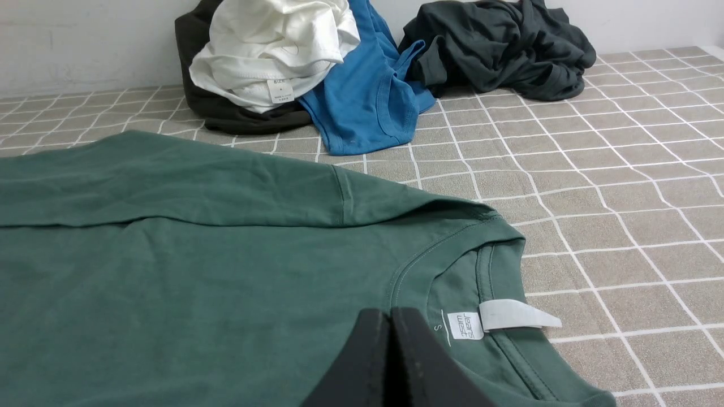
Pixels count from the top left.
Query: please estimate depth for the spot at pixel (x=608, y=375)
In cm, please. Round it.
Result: 29
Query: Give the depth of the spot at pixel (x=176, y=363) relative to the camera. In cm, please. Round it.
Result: 31
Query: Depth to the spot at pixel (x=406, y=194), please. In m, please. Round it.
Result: 0.42
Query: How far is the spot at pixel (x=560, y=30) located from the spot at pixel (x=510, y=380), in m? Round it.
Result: 0.49
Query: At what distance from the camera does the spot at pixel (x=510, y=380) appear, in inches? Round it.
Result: 11
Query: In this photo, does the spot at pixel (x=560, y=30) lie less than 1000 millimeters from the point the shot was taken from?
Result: Yes
